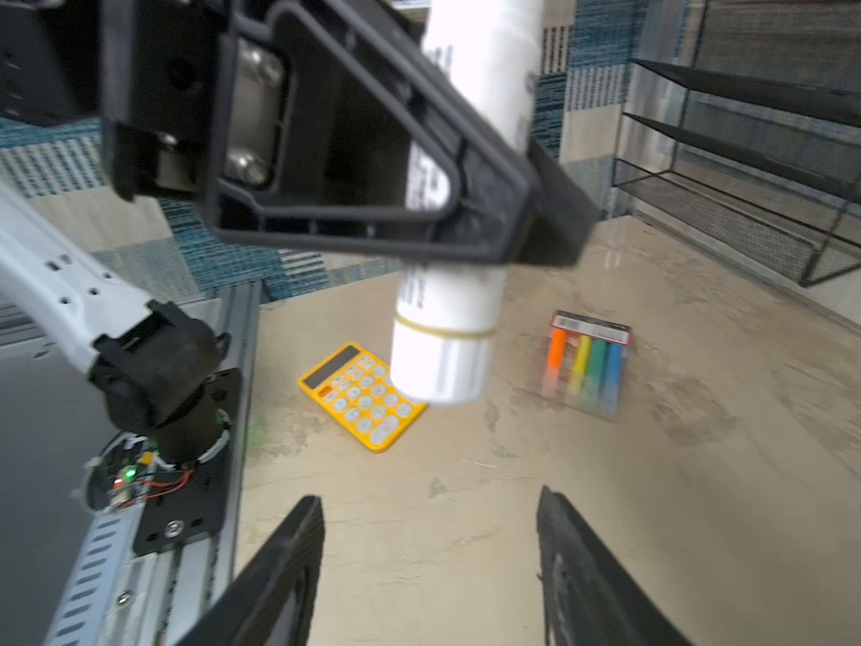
Would it be a mistake to describe the white tube at pixel column 447, row 333 as being to the right of the marker pack at pixel column 587, row 363 in this photo? -> yes
Someone meant to say 'the left one' of the marker pack at pixel column 587, row 363 and the white tube at pixel column 447, row 333, as the camera sees them, but said 'the right one' by mistake. Which did they intend, the white tube at pixel column 447, row 333 or the marker pack at pixel column 587, row 363? -> the white tube
